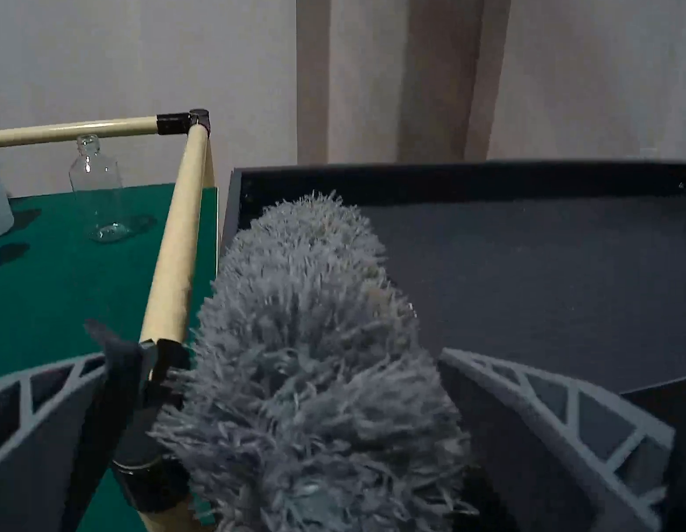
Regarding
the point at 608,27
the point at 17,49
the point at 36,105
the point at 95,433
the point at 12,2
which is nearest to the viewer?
the point at 95,433

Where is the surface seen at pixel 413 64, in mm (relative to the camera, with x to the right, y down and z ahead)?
(300, -811, 1687)

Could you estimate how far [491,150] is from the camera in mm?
1763

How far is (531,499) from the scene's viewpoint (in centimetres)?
7.9

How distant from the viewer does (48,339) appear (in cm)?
37.4

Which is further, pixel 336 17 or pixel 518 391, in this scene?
pixel 336 17

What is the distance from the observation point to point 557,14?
4.978ft

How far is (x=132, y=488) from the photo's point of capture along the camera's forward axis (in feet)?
0.54

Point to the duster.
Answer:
(318, 375)

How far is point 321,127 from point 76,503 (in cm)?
176.0

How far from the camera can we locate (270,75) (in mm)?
1383

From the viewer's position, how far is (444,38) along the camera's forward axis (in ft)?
5.45

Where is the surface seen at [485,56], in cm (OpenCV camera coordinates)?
(59.3, -83.7, 167.4)

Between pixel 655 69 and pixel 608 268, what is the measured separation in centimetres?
194.9

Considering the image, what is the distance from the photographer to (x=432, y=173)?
516mm

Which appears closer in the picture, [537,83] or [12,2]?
[12,2]

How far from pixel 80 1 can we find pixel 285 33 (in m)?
0.73

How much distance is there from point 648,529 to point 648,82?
7.716ft
